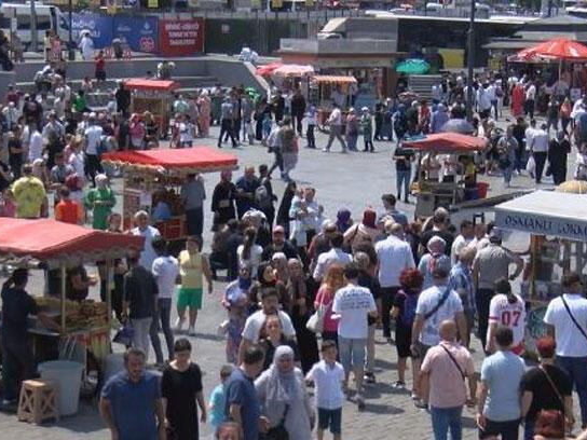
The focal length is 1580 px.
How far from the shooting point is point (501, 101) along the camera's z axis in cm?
4820

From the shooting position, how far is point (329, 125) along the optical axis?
38153mm

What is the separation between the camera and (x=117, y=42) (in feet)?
165

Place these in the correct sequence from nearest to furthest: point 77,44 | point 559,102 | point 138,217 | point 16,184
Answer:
point 138,217, point 16,184, point 559,102, point 77,44

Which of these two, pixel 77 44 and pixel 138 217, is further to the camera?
pixel 77 44

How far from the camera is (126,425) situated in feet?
37.4

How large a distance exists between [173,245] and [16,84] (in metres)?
20.5

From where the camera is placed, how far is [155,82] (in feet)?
124

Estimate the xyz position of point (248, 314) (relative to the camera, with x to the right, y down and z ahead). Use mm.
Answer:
(-434, 916, 15306)

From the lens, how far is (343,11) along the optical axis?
68118 mm

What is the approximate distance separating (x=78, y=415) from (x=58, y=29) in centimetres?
4289

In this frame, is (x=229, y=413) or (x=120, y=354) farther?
(x=120, y=354)

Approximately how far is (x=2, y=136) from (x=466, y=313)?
15.7 metres

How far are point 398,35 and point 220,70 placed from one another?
9944 mm

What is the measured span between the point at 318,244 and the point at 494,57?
38.2 metres

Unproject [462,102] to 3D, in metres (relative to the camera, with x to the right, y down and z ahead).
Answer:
(4.60, -3.19, 42.95)

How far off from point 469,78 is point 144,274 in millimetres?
22500

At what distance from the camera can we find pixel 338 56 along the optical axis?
4821 cm

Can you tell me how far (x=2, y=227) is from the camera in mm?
15502

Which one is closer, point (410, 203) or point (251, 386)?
point (251, 386)

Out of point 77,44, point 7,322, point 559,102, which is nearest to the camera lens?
point 7,322

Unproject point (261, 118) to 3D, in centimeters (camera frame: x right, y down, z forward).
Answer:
(-78, -251, 3888)

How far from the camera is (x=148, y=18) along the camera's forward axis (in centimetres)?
5486
